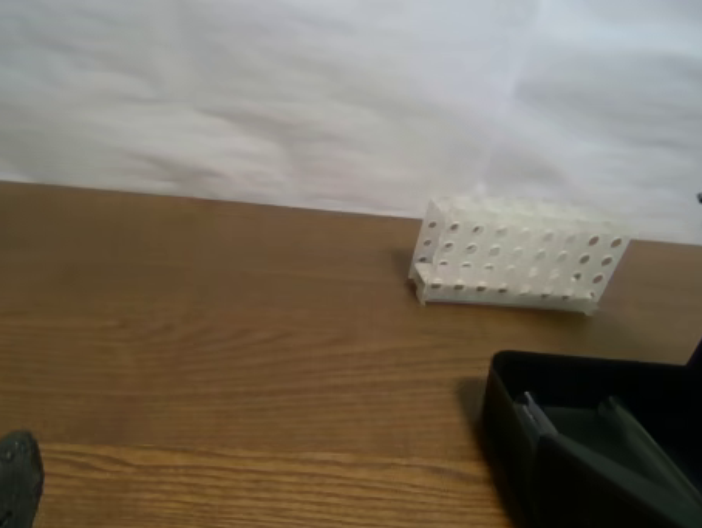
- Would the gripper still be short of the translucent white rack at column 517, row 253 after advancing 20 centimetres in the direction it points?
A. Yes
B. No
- A. Yes
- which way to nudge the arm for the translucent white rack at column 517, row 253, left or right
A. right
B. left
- A. right
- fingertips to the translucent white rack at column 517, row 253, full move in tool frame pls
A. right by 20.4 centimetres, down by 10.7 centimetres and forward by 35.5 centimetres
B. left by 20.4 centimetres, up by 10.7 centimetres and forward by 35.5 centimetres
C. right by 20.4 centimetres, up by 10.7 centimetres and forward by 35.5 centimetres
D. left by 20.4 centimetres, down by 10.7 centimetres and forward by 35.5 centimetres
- A. right by 20.4 centimetres, down by 10.7 centimetres and forward by 35.5 centimetres
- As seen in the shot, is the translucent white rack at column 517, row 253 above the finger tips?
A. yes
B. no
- A. yes
